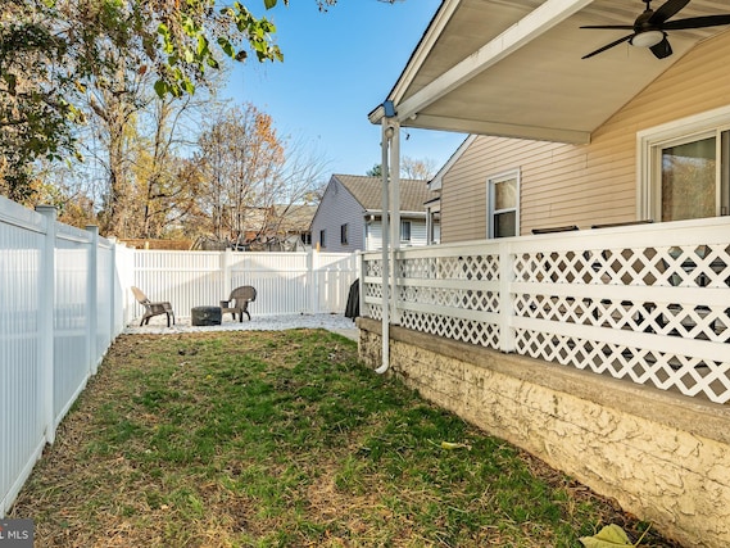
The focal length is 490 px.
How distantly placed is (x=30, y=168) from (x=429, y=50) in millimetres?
6296

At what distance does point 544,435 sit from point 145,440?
10.1ft

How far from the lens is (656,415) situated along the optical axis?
8.65ft

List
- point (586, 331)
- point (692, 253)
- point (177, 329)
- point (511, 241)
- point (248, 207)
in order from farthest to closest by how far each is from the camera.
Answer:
point (248, 207) → point (177, 329) → point (511, 241) → point (586, 331) → point (692, 253)

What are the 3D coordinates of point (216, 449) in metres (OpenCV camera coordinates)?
(-1.15, 1.36, 3.72)

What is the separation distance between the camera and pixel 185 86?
293 cm

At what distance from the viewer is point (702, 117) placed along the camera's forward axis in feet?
16.7

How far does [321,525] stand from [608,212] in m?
5.39

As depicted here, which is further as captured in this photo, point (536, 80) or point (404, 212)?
point (404, 212)

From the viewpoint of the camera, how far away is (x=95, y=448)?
3.64m

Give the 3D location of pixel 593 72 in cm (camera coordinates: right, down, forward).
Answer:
(247, -218, 531)

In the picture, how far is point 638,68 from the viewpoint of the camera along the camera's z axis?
17.7 ft

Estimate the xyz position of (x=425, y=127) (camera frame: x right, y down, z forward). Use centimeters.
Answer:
(73, -178, 593)

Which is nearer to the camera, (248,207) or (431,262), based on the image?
(431,262)

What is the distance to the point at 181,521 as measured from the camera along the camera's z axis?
8.84 ft

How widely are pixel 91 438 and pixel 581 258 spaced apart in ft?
13.0

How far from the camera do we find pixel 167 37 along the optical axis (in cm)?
290

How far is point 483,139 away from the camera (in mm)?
8716

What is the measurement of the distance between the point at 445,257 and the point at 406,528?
111 inches

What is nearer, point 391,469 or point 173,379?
point 391,469

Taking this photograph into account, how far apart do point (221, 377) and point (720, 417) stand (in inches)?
197

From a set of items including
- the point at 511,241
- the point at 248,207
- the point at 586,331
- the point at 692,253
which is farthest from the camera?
the point at 248,207

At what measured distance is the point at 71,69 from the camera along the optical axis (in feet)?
21.0
